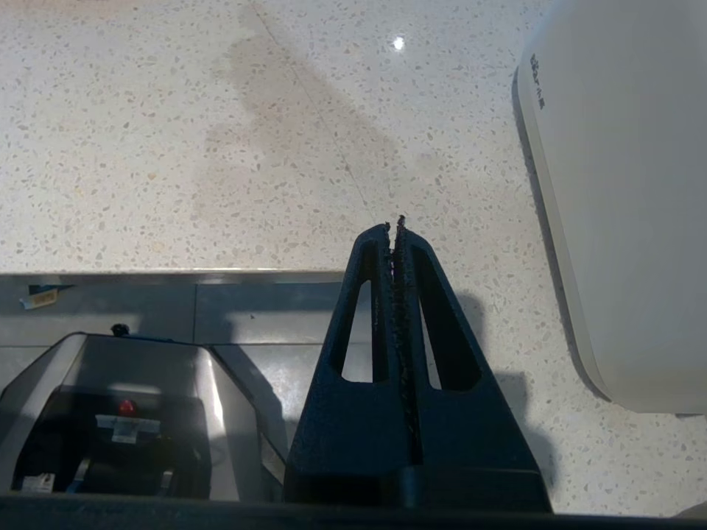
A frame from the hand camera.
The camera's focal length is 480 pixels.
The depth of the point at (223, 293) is 109 centimetres.
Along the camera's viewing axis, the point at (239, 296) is 110 centimetres out.
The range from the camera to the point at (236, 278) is 29 centimetres.
